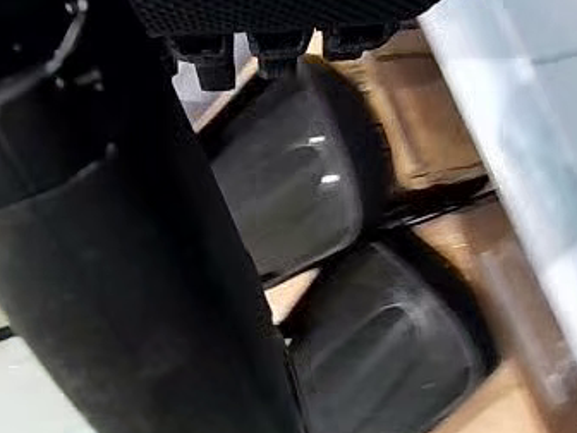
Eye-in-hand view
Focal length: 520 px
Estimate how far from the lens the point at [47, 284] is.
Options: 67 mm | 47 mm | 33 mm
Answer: 67 mm
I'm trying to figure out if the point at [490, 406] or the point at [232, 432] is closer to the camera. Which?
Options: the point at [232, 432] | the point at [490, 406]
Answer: the point at [232, 432]
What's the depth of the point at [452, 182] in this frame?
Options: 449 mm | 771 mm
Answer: 449 mm
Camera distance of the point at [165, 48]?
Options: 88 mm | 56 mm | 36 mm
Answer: 88 mm
